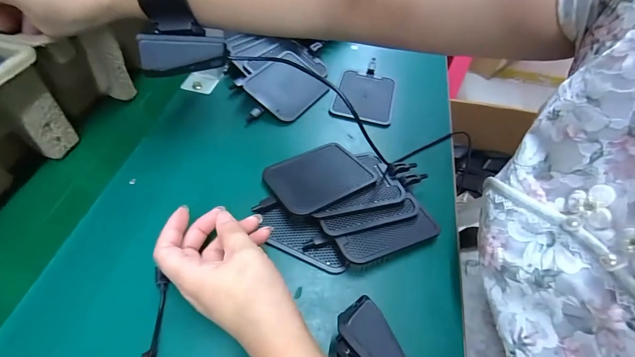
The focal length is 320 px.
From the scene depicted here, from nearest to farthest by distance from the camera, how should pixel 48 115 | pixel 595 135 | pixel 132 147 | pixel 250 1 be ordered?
pixel 595 135 < pixel 250 1 < pixel 48 115 < pixel 132 147

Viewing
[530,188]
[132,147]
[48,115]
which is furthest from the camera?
[132,147]

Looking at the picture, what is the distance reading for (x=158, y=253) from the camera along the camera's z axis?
22.7 centimetres

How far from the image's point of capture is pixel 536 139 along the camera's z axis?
0.625 feet

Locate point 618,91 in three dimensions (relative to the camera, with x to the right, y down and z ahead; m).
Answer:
(0.144, -0.042, 0.152)

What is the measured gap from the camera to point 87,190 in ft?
1.196

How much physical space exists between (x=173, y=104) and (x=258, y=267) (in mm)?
268

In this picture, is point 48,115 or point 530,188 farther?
point 48,115

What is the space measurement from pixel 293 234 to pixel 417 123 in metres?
0.214

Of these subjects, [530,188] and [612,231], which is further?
[530,188]

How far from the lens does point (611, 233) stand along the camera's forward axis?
0.549 feet

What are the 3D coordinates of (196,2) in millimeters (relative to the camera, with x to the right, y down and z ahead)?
(-98, -143, 257)

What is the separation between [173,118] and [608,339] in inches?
16.26

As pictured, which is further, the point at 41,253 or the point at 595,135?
the point at 41,253

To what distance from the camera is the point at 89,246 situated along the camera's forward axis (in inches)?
11.62

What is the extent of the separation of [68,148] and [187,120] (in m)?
0.123

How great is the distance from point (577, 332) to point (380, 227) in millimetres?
149

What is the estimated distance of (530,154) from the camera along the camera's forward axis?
194 mm

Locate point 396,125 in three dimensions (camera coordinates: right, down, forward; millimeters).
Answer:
(97, -66, 391)

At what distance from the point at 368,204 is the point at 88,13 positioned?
0.279 m

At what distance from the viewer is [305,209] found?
11.43 inches

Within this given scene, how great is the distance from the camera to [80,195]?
0.360 m

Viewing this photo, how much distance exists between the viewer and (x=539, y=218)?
7.54 inches
